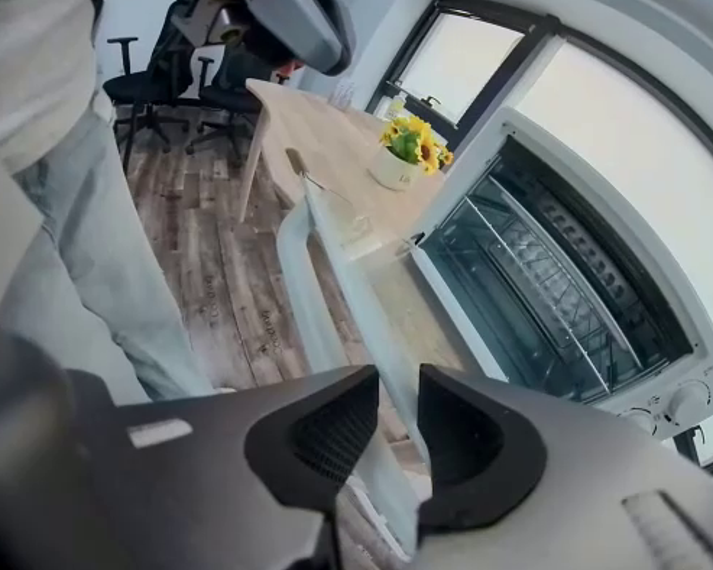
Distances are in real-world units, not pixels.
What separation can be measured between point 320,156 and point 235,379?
0.827 m

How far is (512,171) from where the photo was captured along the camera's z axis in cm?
20.2

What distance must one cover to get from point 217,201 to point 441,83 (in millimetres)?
1628

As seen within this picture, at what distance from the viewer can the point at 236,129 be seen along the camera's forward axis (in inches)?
60.90

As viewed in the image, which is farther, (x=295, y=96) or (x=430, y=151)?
(x=295, y=96)

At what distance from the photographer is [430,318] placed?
0.301 m

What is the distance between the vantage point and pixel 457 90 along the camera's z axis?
949 mm

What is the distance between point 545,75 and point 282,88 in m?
1.292

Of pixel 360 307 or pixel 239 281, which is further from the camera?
pixel 239 281

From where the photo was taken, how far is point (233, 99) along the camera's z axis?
1.158 m

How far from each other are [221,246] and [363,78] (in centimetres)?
150.9

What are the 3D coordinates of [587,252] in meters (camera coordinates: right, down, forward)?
(0.238, -0.028, 0.148)

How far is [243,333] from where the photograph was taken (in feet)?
2.928

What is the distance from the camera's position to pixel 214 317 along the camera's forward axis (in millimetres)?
881

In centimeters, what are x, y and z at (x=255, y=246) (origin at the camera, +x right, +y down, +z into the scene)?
(-54.5, -19.4, 113.9)

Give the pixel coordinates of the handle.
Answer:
[307,290]

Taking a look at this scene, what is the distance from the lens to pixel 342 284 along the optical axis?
134 millimetres

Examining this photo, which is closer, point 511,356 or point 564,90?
point 511,356
